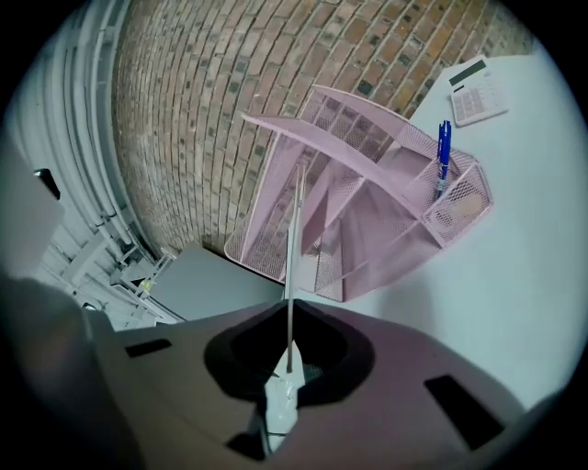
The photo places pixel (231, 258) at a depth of 0.240m.
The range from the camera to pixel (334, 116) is 0.352m.
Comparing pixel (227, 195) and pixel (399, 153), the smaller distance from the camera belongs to pixel (399, 153).
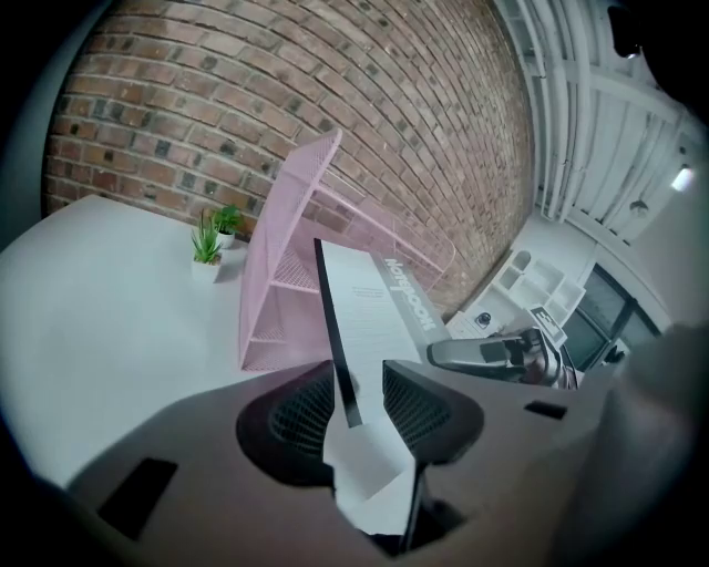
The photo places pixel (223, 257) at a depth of 0.325m.
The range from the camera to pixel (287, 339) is 0.176m.
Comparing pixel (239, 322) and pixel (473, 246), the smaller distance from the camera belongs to pixel (239, 322).
